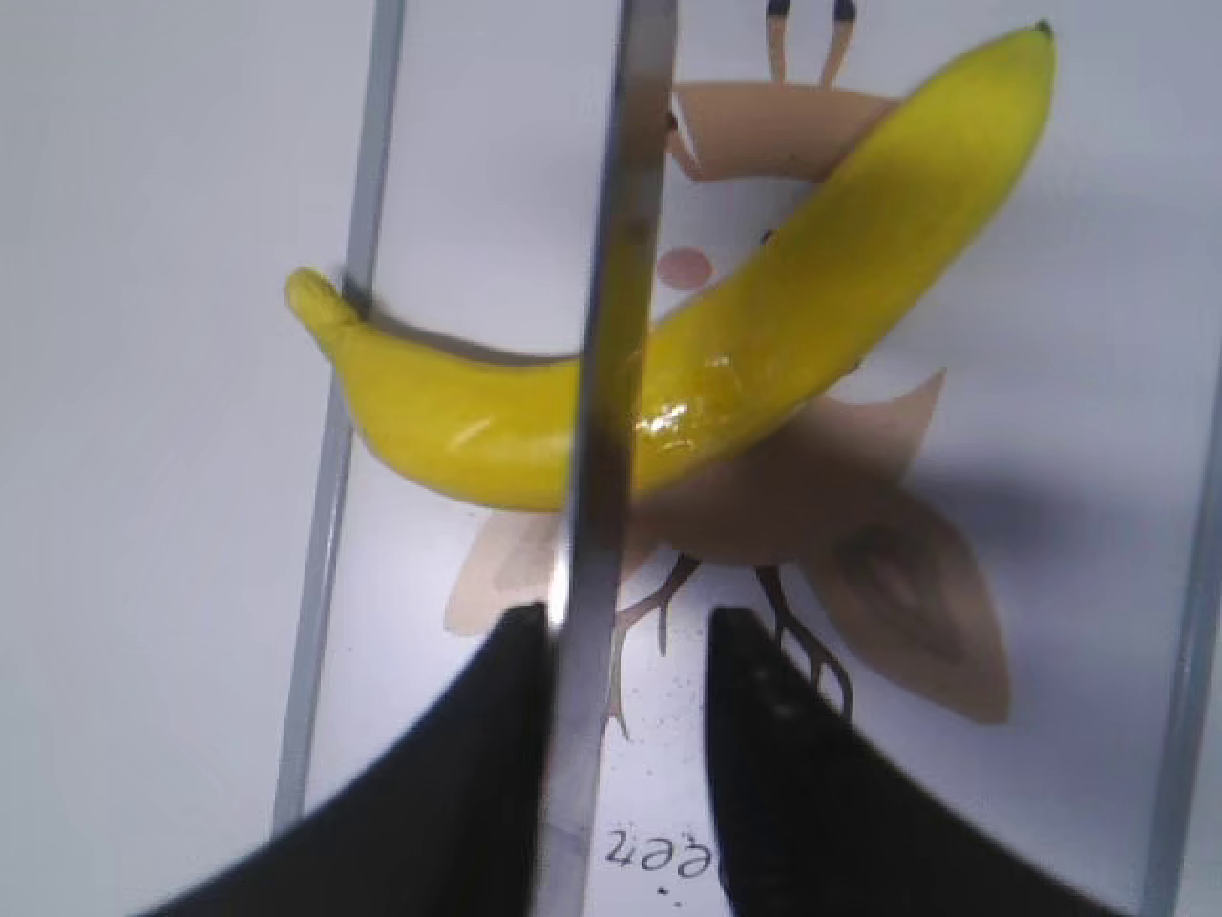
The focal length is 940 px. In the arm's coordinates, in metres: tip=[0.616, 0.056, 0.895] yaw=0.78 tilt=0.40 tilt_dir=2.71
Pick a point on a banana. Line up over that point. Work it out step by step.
Banana: at (804, 287)
Going straight down, the gripper lands at: (690, 573)
Offset right in the image: about 0.026 m
Offset up in the image: about 0.066 m
Image right, in the arm's axes = (cos(yaw), sin(yaw)) = (cos(0.78), sin(0.78)) = (0.711, 0.703)
Image up, in the arm's axes = (-sin(yaw), cos(yaw)) = (-0.703, 0.711)
Move = offset right * image right + offset up * image up = 0.026 * (0.711, 0.703) + 0.066 * (-0.703, 0.711) = (-0.028, 0.065) m
Goal = tip + move = (0.616, 0.056) + (-0.028, 0.065) = (0.588, 0.121) m
Distance to move = sqrt((-0.028)^2 + 0.065^2) = 0.071 m
Lined up to begin with (within 0.02 m)? 0.071 >= 0.02, so no
